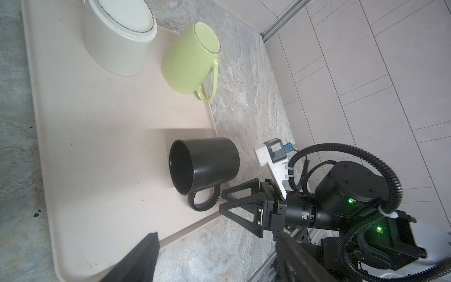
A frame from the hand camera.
When swapping the white mug at (119, 21) and the pale green mug at (190, 61), which object travels toward the right of the frame: the pale green mug at (190, 61) or the white mug at (119, 21)?
the white mug
If the camera panned left, would the beige rounded plastic tray at (111, 120)'s distance from the centre of the view grow?
no
If the robot grabbed the white mug at (119, 21) when it meant to grab the black mug at (204, 161), did it err to the right or left?
left
